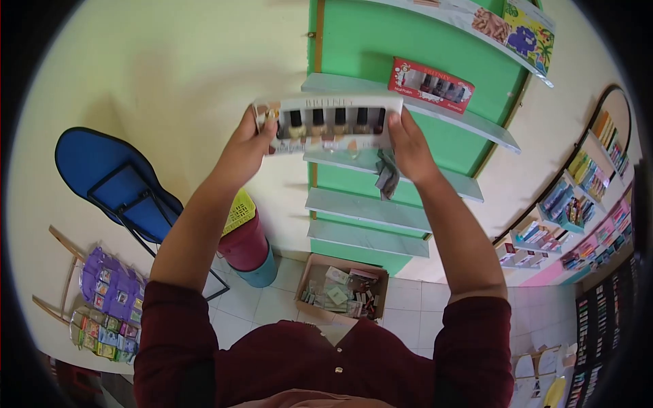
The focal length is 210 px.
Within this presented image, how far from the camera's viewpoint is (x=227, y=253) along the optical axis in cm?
91.5

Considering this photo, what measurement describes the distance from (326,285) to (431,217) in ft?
3.968

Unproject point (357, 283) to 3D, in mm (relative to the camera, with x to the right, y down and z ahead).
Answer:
(210, 526, 1445)

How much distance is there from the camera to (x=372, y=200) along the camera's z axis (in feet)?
2.761

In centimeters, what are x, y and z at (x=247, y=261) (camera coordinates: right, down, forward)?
(-41.6, 25.8, 100.8)

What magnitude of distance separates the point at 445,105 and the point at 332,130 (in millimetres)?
345

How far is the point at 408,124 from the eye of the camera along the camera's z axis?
27.4cm

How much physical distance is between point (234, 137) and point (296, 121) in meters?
0.094

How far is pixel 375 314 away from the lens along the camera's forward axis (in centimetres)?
129.6

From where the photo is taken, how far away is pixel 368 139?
31.1 cm

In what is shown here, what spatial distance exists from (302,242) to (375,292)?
63.5cm

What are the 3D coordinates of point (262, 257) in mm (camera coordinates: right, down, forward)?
(-373, 264, 1134)

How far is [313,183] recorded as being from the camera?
0.841m

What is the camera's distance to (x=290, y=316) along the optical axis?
4.225 ft

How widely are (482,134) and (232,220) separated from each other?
101.9cm

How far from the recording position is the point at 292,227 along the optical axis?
1.182 m

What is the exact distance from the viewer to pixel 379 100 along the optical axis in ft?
0.877

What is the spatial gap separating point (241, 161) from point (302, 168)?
0.534 meters
